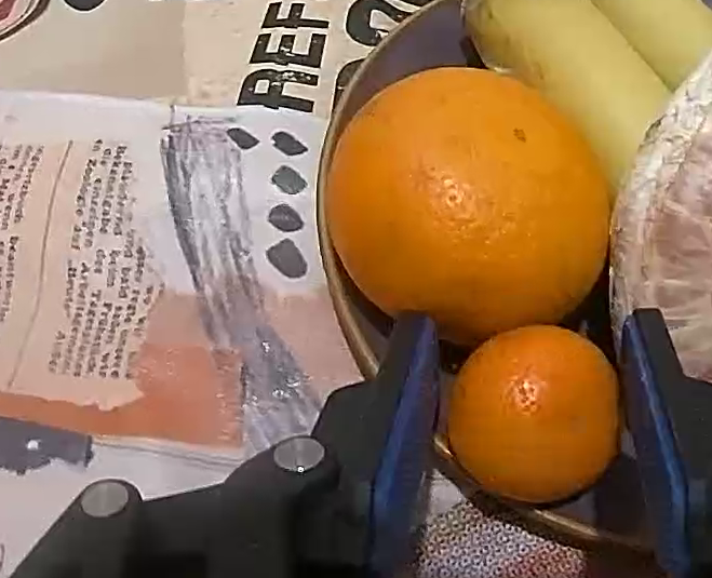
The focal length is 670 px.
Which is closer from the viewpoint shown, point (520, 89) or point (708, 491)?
point (708, 491)

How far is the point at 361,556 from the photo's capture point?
2.97 inches

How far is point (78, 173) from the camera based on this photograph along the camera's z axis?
6.99 inches

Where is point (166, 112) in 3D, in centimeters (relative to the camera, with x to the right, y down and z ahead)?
(-5.8, -4.9, 18.9)

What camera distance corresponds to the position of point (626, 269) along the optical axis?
124 mm

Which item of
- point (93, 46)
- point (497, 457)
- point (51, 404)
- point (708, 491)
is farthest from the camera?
point (93, 46)

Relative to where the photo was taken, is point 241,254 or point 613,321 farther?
point 241,254

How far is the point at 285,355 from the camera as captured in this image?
0.158 metres

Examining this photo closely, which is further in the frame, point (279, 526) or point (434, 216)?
point (434, 216)

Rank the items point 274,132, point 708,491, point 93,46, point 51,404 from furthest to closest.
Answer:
point 93,46 > point 274,132 > point 51,404 > point 708,491

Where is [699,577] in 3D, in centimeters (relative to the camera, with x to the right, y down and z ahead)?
(3.7, 3.6, 6.5)

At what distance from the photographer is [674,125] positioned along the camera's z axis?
121mm

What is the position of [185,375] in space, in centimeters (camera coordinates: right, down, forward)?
(-4.1, 2.1, 15.5)

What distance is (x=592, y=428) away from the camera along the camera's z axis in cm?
11.5

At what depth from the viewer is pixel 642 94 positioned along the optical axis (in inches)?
5.91

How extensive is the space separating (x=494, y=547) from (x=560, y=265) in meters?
0.063

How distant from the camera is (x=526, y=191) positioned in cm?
12.2

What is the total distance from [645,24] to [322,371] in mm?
131

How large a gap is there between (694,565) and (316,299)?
11.3 centimetres

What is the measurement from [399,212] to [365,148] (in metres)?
0.015

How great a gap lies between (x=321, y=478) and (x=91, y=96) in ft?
0.508

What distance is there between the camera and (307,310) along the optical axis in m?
0.163

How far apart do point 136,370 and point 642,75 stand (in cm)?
14.8
